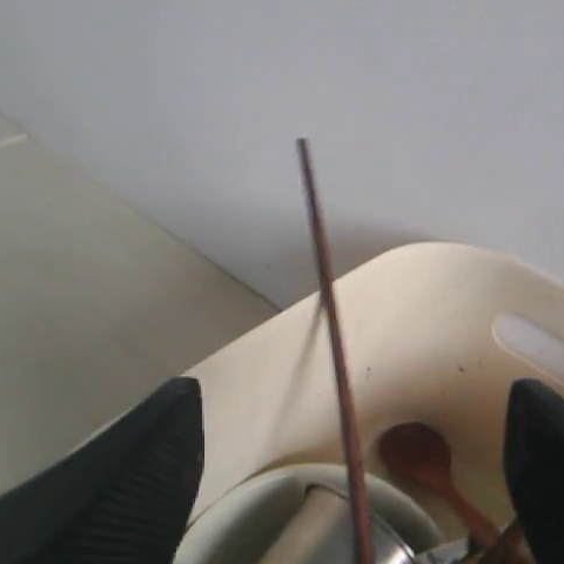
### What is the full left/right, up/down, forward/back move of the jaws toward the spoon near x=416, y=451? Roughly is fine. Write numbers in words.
Four centimetres right / sixteen centimetres down / nineteen centimetres forward.

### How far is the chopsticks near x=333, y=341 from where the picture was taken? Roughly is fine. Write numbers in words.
Twenty-eight centimetres.

